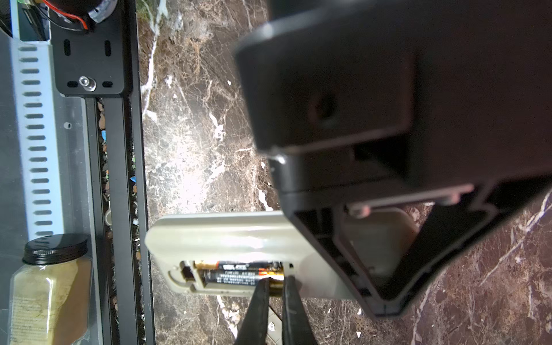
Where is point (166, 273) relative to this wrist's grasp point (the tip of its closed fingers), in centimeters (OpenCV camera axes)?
(-6.1, 0.0, 1.6)

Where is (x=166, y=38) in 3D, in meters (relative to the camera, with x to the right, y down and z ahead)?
(-0.122, -0.150, 0.219)

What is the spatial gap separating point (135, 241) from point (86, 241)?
0.143ft

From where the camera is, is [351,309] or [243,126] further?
[351,309]

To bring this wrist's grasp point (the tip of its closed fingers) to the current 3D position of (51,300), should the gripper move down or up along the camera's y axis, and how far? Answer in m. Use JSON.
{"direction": "down", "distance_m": 0.055}

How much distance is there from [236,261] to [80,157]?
238 mm

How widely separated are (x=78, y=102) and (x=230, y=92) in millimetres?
166

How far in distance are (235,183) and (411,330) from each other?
0.296 m

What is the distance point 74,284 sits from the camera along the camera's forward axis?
7.65 inches

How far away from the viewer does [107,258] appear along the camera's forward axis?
226mm

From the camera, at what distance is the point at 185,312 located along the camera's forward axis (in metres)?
0.235

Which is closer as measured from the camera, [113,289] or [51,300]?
[51,300]

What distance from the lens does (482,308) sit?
0.866ft

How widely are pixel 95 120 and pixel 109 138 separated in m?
0.024

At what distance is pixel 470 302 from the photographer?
262mm

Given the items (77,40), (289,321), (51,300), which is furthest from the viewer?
(77,40)

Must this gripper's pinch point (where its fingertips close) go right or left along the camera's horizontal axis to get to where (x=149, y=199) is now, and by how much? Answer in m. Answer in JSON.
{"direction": "left", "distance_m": 0.144}

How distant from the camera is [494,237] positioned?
0.260 m

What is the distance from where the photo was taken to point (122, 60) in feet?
0.682

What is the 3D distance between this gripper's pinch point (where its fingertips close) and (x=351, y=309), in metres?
0.215

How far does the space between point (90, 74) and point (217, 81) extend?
132 millimetres

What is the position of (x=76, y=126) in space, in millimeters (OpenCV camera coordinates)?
(-219, -55, 214)

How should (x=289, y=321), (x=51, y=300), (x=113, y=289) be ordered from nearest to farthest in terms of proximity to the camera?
1. (x=289, y=321)
2. (x=51, y=300)
3. (x=113, y=289)

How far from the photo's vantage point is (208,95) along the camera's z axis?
0.225 m

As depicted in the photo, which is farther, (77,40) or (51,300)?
(77,40)

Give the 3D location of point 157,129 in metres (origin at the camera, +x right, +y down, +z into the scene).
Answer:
(-0.134, -0.053, 0.223)

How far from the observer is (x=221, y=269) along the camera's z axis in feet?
0.339
